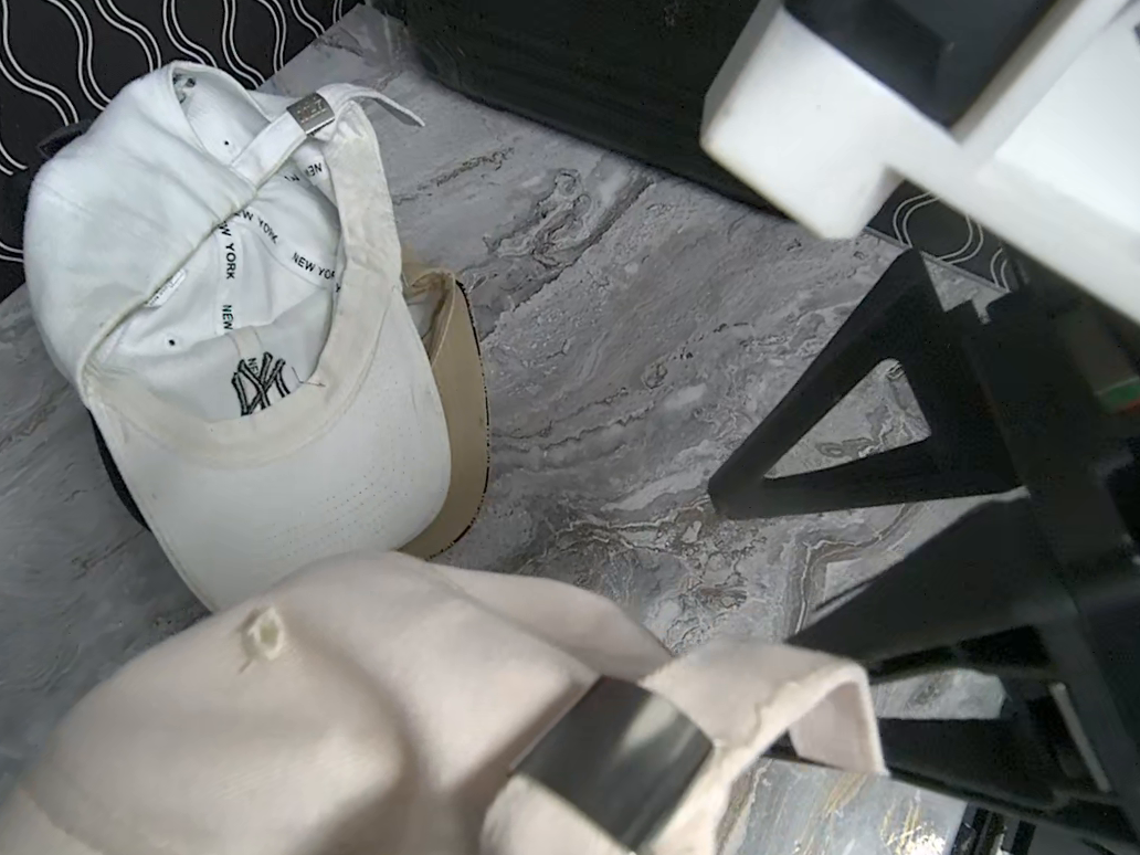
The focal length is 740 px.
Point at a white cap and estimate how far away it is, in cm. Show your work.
Location: (211, 240)
Opposite edges: (49, 354), (407, 308)
Span in the image = sqrt((407 - 49)^2 + (354 - 308)^2) = 361 px
Actual span ≈ 16.7 cm
Depth = focal length * actual span / span in the image = 740 * 16.7 / 361 = 34.2 cm
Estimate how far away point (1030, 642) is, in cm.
15.0
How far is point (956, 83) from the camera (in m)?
0.11
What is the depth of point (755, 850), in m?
0.38
